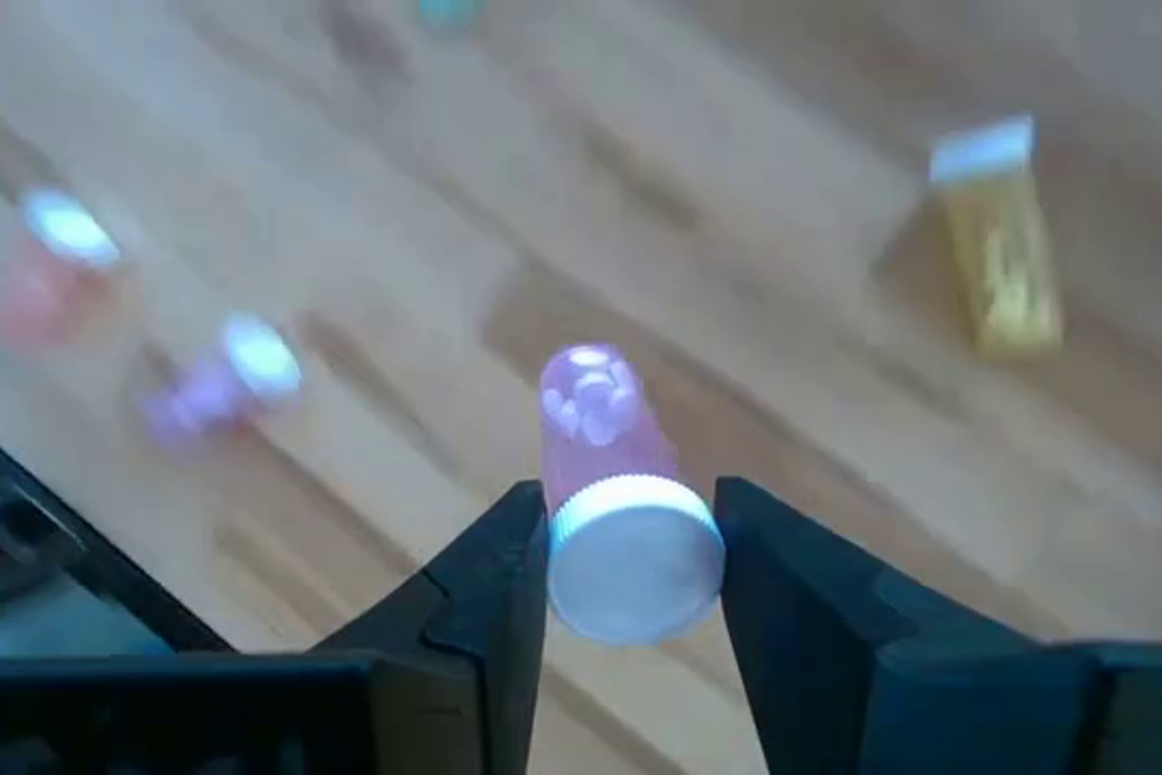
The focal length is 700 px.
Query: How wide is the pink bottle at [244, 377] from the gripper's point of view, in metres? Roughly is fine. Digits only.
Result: 0.03
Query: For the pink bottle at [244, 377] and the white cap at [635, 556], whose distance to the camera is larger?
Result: pink bottle
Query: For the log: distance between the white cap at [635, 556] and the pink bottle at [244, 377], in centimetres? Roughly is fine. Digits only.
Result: 24
